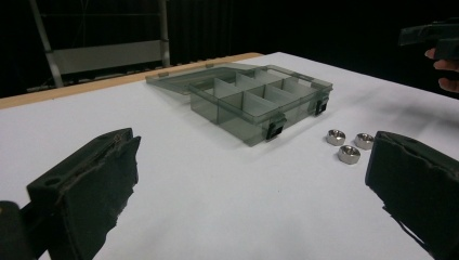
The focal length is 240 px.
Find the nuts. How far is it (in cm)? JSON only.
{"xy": [349, 156], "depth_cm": 26.9}
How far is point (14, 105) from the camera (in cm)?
36.6
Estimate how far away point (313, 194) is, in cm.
22.8
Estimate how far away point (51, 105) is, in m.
0.34
